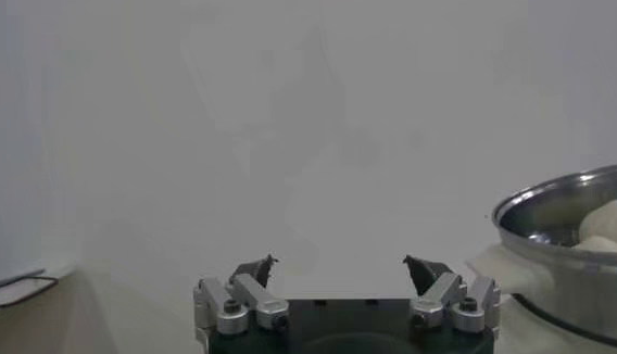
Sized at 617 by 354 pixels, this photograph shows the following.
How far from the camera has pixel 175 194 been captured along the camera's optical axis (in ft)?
2.119

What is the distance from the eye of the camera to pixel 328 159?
64.2cm

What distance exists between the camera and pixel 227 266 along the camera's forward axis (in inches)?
26.41

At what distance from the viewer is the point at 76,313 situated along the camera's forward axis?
0.683 metres

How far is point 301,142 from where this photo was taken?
2.088ft

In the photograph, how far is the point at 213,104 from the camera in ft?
2.042

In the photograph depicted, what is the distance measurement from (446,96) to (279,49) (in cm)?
30.5

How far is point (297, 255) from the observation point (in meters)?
0.670

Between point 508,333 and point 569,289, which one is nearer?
point 569,289

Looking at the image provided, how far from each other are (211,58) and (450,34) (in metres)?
0.414

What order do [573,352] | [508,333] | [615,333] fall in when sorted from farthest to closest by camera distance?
[508,333], [573,352], [615,333]

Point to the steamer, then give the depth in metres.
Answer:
(590,257), 0.247 metres

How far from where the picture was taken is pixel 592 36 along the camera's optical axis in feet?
2.020

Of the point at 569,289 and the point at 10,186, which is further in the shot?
the point at 10,186

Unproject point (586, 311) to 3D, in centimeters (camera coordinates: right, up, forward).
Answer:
(20.9, -10.1, 25.8)

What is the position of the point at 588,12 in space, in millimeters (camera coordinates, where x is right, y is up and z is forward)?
(492, 289, 610)

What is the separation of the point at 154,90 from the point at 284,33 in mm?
240

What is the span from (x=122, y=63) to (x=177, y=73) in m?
0.092
